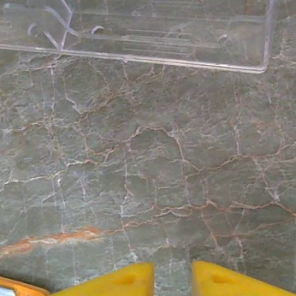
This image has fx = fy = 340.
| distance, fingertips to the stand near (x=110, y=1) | 0.133 m |
